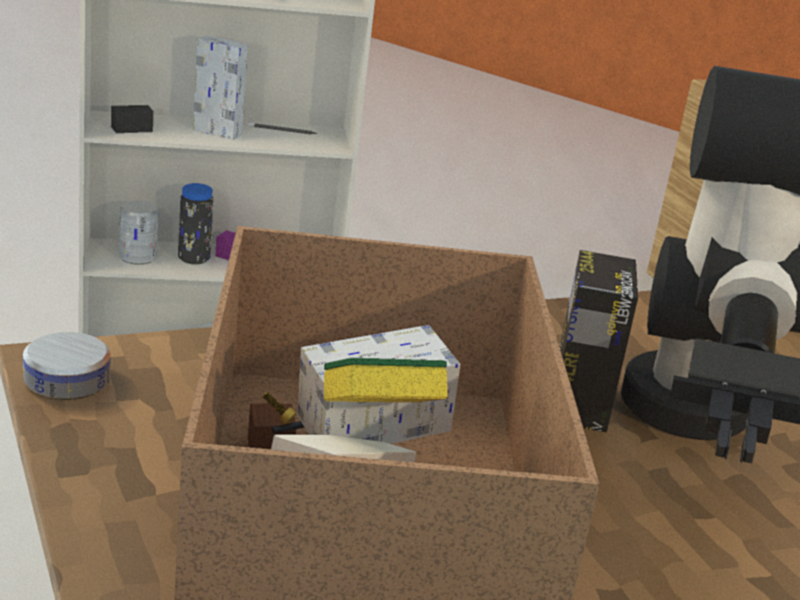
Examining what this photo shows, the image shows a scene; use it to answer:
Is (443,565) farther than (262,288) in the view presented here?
No

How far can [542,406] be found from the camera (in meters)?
1.068

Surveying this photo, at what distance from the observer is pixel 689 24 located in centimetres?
448.2

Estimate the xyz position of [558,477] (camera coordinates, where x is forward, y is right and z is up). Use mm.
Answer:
(871, 115, -128)

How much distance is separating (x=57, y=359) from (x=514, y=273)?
466 mm

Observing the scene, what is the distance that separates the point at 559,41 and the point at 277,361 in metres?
3.796

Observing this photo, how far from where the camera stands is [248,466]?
0.856m

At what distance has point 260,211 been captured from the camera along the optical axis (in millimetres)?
2491

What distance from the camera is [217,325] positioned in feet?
3.324

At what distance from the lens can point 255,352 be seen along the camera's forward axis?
1262mm

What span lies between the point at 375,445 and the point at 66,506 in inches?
10.76

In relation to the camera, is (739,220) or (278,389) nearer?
(739,220)

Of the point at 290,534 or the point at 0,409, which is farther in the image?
the point at 0,409

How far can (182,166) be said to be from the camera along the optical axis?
95.32 inches

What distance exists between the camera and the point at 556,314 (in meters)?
1.505

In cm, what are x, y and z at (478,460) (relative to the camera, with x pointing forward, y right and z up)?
(118.2, 7.7, -15.8)

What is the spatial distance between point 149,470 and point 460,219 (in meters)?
2.511
